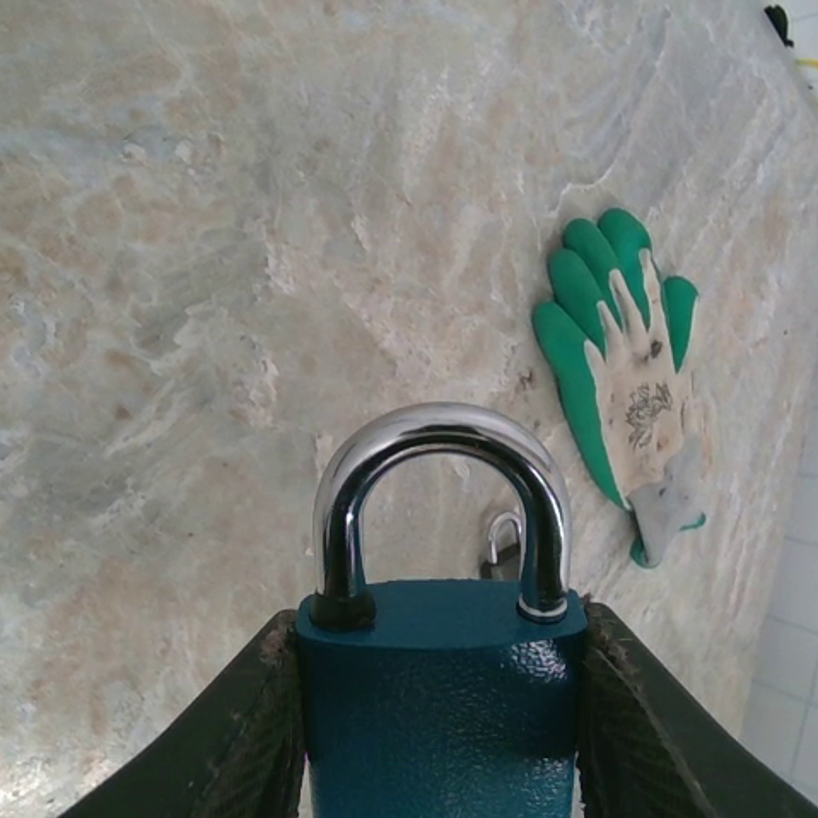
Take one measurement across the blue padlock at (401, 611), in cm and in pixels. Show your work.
Actual size ≈ 3.7 cm
Edges: (299, 611), (583, 611)
Size in the image = 583 - 299 = 284 px
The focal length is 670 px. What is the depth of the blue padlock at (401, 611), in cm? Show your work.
Depth = focal length × actual size / size in the image = 670 × 3.7 / 284 = 8.7 cm
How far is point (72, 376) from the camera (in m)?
0.207
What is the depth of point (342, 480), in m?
0.082
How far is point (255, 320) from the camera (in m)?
0.245
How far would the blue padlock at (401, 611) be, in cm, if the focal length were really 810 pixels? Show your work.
Depth = focal length × actual size / size in the image = 810 × 3.7 / 284 = 10.6 cm
